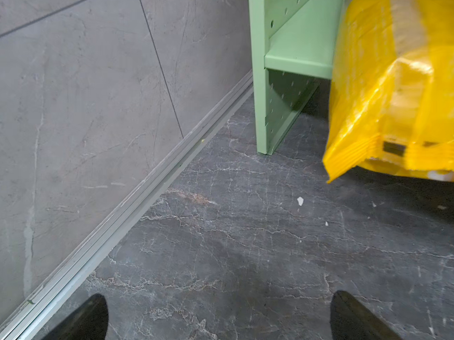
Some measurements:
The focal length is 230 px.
Operator: Would a 14 mm advance of the TCP along its approach vector fall short of the yellow bag located at x=409, y=98?
Robot: yes
Operator: What vertical correction in the tool frame aligns the tool tip with the yellow bag located at x=409, y=98?
Robot: Approximately 73 mm up.
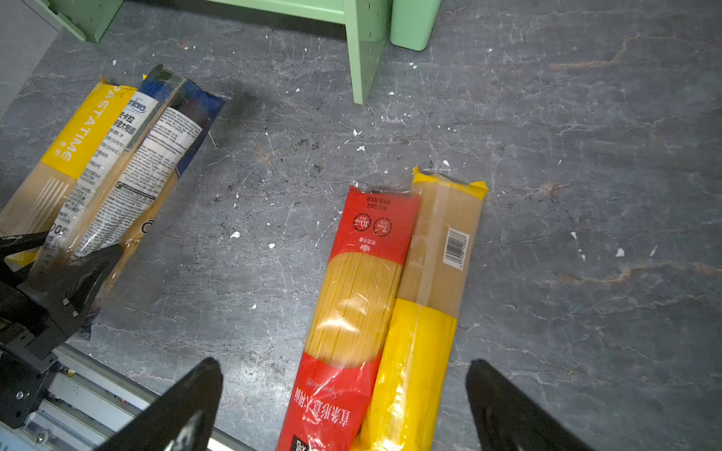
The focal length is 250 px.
Operator: Would a 300 mm advance of the TCP along its approach vector fall short of the pack located at x=156, y=144?
Robot: no
Operator: What vertical correction in the tool frame aligns the tool tip with the pack located at x=156, y=144?
Robot: Approximately 43 mm up.
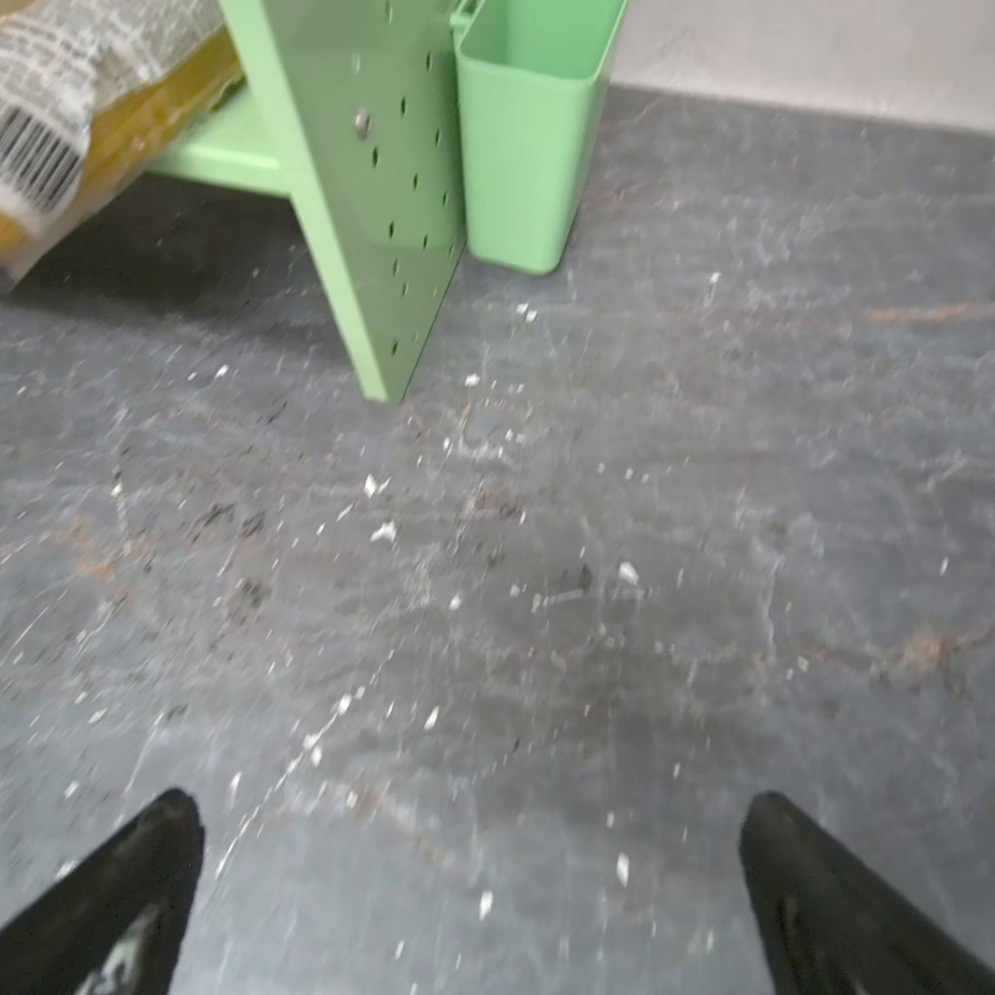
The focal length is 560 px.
Operator: Would a 500 mm advance of the TCP along its approach vector fall short of the green side cup located at x=528, y=145?
Robot: no
Operator: What vertical correction in the tool frame aligns the tool tip with the green side cup located at x=528, y=145?
Robot: Approximately 108 mm up.
